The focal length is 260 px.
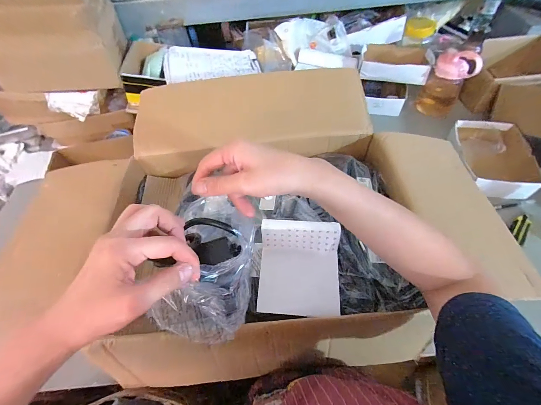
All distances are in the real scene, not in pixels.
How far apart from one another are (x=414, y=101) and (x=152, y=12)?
969 millimetres

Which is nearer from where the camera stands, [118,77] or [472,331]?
[472,331]

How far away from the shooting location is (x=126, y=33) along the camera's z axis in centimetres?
89.5

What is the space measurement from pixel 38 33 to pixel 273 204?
720 mm

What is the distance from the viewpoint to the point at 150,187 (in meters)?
0.627

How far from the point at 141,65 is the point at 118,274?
0.921m

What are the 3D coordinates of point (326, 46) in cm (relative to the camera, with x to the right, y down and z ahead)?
(21.8, -60.3, 100.1)

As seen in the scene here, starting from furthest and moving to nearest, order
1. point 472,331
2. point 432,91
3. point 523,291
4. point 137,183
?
point 432,91
point 137,183
point 523,291
point 472,331

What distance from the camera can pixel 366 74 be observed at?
0.943 meters

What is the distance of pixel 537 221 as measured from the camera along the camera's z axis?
0.676m

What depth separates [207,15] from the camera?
90.2 cm

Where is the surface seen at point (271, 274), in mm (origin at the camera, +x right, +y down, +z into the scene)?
(2, 117, 417)

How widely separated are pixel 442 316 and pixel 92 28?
0.945m

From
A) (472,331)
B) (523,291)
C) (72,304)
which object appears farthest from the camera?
(523,291)

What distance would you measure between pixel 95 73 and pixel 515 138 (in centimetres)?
123.5

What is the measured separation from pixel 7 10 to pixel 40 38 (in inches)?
2.89

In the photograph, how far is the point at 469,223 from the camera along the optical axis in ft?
1.650

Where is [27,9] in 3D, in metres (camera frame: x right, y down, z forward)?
(-0.550, -0.438, 0.587)

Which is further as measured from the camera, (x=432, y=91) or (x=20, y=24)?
(x=432, y=91)

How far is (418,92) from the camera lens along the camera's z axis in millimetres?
944

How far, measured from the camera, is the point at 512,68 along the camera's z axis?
109.5 cm

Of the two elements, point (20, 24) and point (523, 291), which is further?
point (20, 24)

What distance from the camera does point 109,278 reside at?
0.692ft
